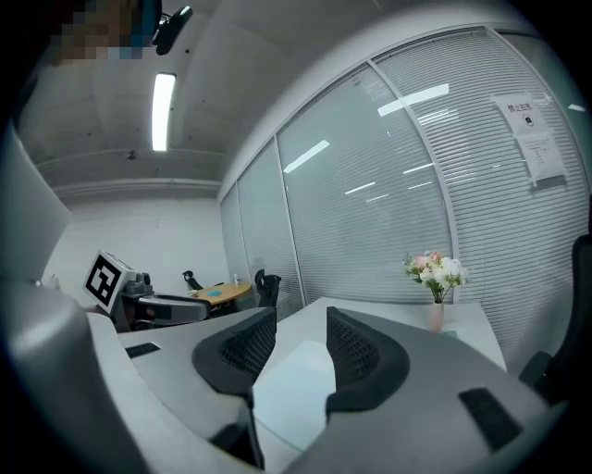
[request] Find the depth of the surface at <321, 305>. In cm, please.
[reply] 95.5
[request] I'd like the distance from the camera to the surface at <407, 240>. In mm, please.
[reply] 669
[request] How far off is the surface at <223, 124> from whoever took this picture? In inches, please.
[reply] 85.3
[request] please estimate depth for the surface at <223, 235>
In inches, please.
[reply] 115.0
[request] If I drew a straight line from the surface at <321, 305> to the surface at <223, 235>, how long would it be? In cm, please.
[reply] 273.4
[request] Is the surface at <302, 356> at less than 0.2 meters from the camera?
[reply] nope
